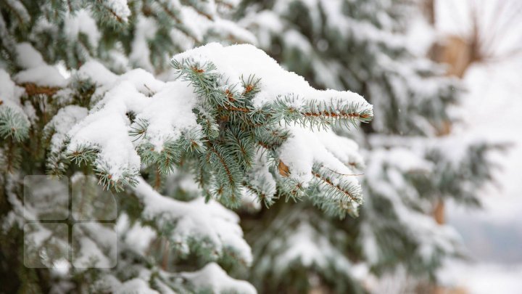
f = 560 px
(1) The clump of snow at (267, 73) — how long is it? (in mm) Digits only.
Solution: 248
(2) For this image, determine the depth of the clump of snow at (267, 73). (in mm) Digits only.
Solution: 708
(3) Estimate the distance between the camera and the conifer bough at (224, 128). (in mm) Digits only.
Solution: 742
